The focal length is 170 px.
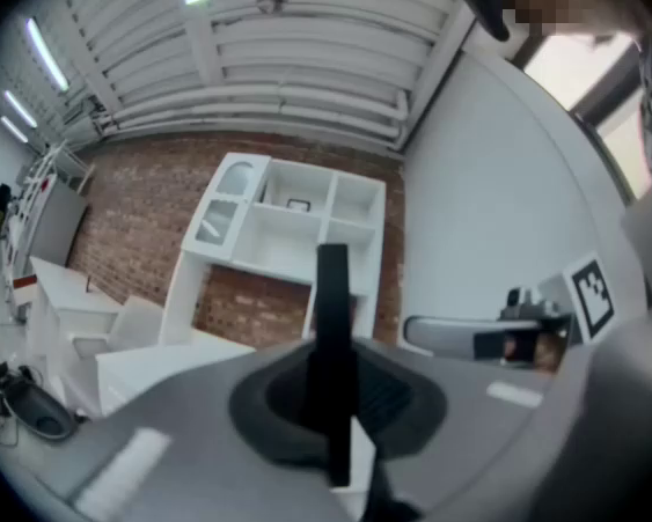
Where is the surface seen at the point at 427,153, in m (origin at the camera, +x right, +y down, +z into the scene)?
(0.752, -0.788, 1.036)

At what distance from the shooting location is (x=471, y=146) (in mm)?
613

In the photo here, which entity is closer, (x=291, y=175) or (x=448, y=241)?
(x=448, y=241)

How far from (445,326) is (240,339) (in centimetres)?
112.9

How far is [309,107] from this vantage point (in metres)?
1.193

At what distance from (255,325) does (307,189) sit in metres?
0.935

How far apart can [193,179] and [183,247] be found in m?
0.854

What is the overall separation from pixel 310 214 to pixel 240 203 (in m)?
0.372

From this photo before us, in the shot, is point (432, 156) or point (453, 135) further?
point (432, 156)

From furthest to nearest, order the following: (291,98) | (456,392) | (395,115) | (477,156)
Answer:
(291,98) → (395,115) → (477,156) → (456,392)

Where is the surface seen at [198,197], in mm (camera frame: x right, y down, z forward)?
(-1011, -491, 1154)

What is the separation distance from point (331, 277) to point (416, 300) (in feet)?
3.411

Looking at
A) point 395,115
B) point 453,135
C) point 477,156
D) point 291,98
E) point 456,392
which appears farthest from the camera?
point 291,98

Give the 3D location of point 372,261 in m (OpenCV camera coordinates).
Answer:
(0.231, 0.001, 0.852)

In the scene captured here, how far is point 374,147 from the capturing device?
4.699ft

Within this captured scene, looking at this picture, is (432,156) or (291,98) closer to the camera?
(432,156)

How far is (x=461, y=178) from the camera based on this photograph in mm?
701

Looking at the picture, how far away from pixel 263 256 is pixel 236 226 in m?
0.286

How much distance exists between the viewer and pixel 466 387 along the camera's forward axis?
0.041 meters

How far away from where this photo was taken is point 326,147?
1392mm

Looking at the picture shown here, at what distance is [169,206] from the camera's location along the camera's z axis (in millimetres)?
1111

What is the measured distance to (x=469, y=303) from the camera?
0.582 meters

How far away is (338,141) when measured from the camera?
4.663ft
